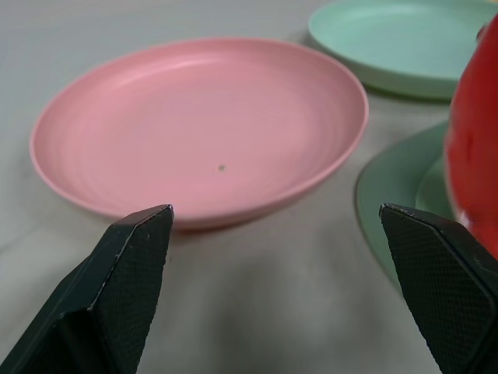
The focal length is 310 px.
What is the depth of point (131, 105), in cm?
22.6
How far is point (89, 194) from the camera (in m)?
0.16
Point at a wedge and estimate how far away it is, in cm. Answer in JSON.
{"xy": [475, 140], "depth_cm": 11.4}
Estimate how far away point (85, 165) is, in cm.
17.8
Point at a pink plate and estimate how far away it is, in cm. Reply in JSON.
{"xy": [194, 132], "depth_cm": 20.3}
